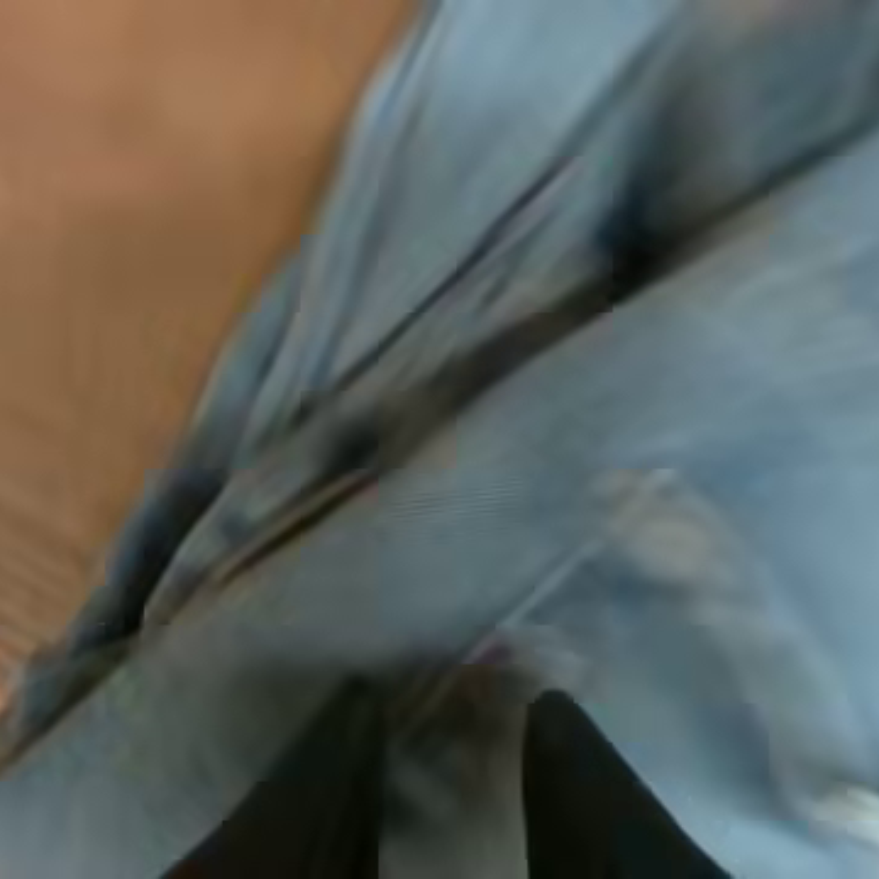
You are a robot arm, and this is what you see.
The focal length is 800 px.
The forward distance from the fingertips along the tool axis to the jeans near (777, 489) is 0.086 m.
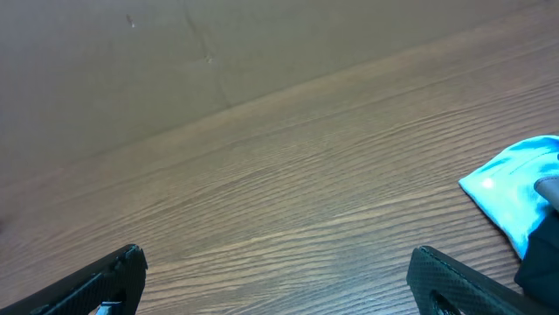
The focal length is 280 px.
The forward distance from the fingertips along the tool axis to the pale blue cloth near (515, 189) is 0.141 m.
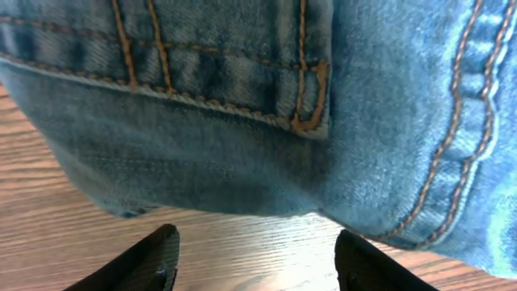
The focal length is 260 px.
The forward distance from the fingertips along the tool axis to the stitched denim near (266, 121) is 0.039 m.
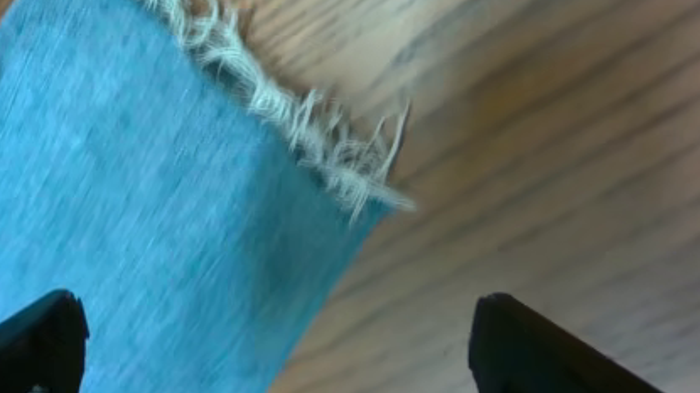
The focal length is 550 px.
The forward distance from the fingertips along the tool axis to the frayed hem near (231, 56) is 0.093 m.
